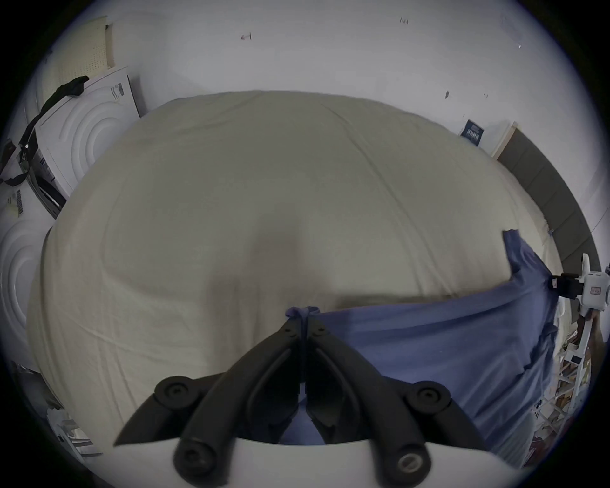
The depth offset of the spot at (244, 190) relative to the spot at (193, 364) is 10 cm.
The spot at (400, 240) sits 20 cm from the camera.
The range from the camera to the spot at (291, 284) is 16 cm.
Of the spot at (261, 125) and the spot at (194, 342), the shallower in depth is the spot at (194, 342).
